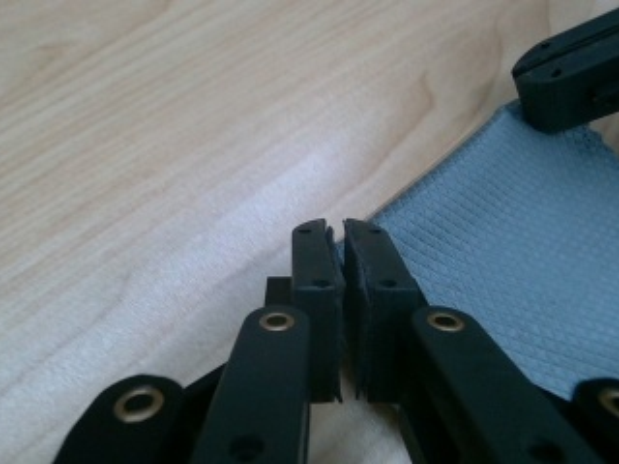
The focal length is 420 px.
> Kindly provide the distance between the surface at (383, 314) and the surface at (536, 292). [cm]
5.0 cm
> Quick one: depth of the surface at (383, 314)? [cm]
7.6 cm
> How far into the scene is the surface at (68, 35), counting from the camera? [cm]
14.9 cm
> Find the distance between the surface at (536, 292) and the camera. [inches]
4.1 in
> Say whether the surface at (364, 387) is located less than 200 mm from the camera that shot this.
yes
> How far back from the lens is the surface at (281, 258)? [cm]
12.0 cm
